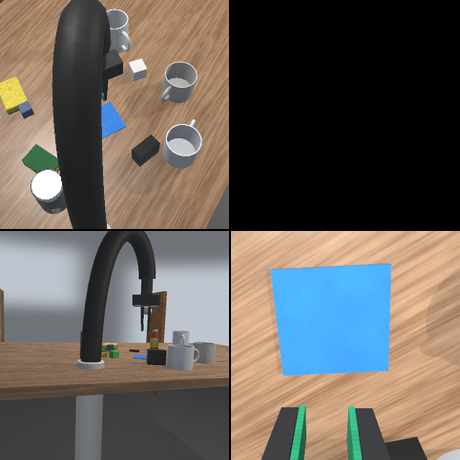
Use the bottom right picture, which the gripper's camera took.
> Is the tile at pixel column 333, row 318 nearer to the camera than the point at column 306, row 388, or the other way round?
the tile at pixel column 333, row 318
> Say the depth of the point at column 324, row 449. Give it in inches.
9.8 inches
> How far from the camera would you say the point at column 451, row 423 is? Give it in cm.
24.7 centimeters
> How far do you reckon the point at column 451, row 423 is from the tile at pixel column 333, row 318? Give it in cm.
15.6 centimeters
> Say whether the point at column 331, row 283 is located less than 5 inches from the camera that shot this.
no
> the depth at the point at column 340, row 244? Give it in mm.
168 millimeters
